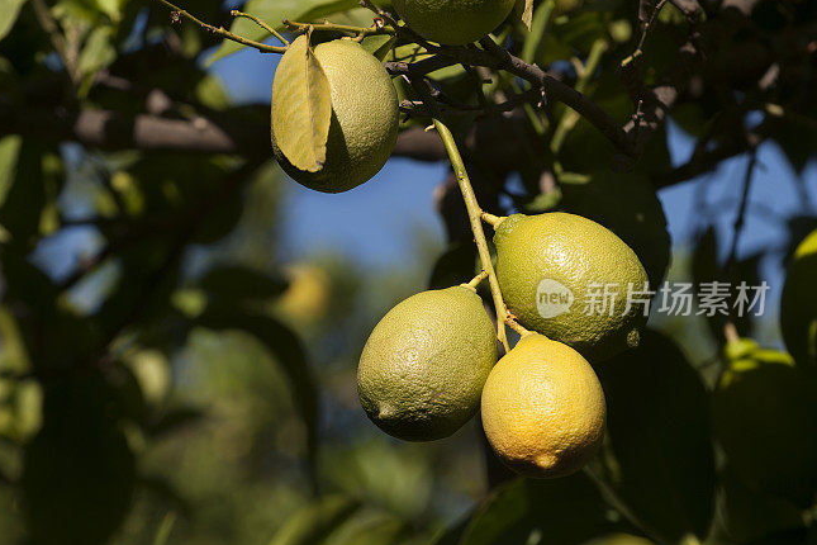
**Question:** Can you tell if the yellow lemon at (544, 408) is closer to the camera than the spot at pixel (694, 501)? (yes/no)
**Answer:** Yes.

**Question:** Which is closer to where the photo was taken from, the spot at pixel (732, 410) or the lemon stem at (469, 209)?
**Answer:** The lemon stem at (469, 209).

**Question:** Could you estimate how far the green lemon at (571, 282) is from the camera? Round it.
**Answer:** 63 centimetres.

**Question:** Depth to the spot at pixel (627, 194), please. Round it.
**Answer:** 76 centimetres.

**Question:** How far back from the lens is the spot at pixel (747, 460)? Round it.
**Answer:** 85 centimetres.

